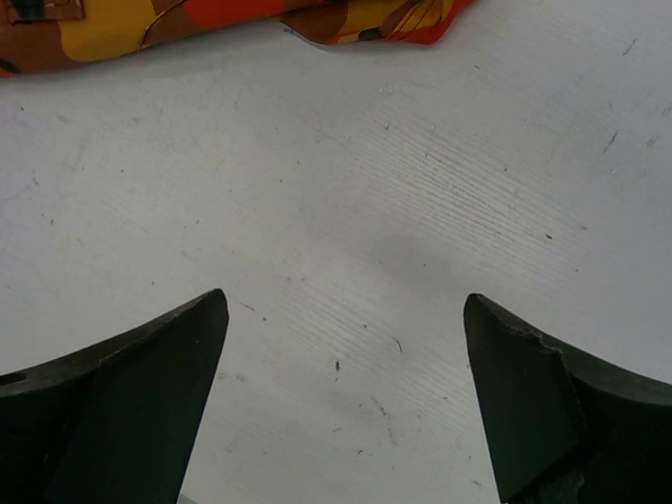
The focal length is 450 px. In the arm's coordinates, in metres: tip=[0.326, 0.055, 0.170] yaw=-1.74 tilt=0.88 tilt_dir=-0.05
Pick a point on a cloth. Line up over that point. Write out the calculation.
Cloth: at (61, 22)
Going straight down, the gripper lands at: (385, 275)
Error right in the image ≈ -0.210 m
Error up in the image ≈ 0.164 m
Image right, in the arm's axes = (cos(yaw), sin(yaw)) = (cos(-1.74), sin(-1.74)) = (-0.168, -0.986)
Image up, in the arm's axes = (-sin(yaw), cos(yaw)) = (0.986, -0.168)
Move = error right × image right + error up × image up = -0.210 × (-0.168, -0.986) + 0.164 × (0.986, -0.168) = (0.197, 0.180) m
Target = tip + move = (0.326, 0.055) + (0.197, 0.180) = (0.523, 0.235) m
Distance to move = √(0.197² + 0.180²) = 0.267 m
Lined up to begin with (within 0.02 m)? 0.267 ≥ 0.02, so no
